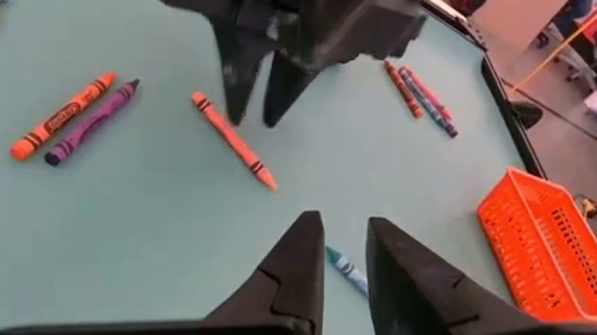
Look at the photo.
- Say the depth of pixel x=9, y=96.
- 25.4cm
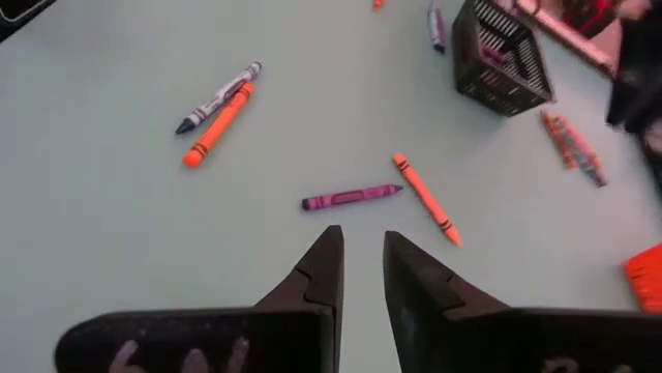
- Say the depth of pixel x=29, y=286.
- 14.4cm
